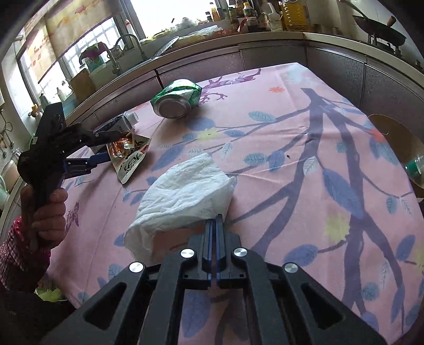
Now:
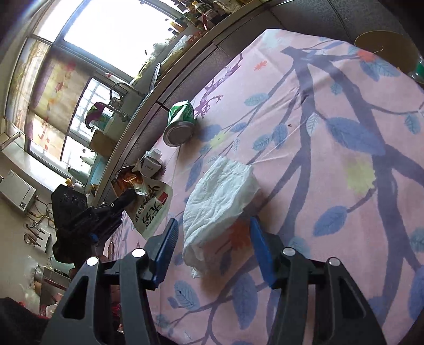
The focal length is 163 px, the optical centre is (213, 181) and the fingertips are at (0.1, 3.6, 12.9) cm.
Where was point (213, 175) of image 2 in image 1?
[191, 169]
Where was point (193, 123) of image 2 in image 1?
[191, 106]
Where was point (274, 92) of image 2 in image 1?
[282, 120]
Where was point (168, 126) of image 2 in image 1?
[166, 96]
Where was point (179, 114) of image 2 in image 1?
[186, 91]
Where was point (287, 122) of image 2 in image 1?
[287, 152]
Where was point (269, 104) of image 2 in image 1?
[274, 128]
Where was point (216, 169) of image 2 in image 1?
[196, 165]
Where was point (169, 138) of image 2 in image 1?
[161, 107]
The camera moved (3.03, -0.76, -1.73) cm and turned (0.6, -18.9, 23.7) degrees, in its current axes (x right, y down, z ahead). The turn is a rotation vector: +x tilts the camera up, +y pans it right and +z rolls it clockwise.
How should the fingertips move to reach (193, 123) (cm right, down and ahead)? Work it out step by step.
In image 1: (191, 106)
Lens distortion: too large to triangulate
Depth ≈ 28.5 cm
Right of the camera ≈ -3.6 cm
Down from the camera ≈ -10.6 cm
Offset = (right, down, depth) - fingertips = (-3.6, -10.6, 28.5) - (0.1, 3.6, 12.9) = (-3.7, -14.2, 15.6) cm
Is that point where the fingertips would close? no
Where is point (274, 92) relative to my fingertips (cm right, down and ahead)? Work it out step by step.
In image 1: (282, 120)
Lens distortion: too large to triangulate
Depth ≈ 17.7 cm
Right of the camera ≈ 7.9 cm
Down from the camera ≈ -11.4 cm
Offset = (right, down, depth) - fingertips = (7.9, -11.4, 17.7) - (0.1, 3.6, 12.9) = (7.8, -15.0, 4.8) cm
Is that point where the fingertips would close? no
